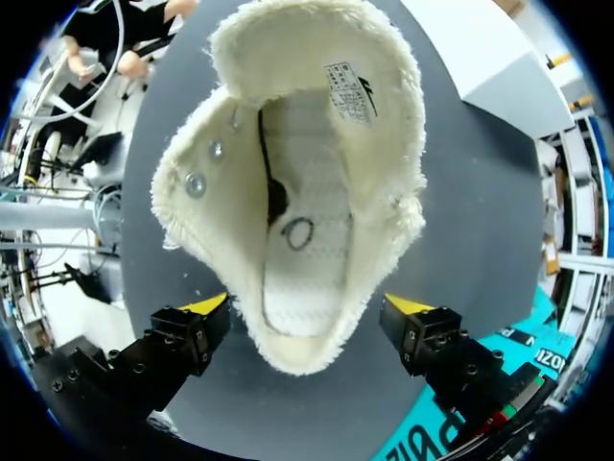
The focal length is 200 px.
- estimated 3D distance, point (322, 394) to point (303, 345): 9 cm
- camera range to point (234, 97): 7 cm
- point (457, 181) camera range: 17 cm
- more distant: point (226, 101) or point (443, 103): point (443, 103)
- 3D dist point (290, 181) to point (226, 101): 9 cm
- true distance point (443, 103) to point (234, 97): 24 cm
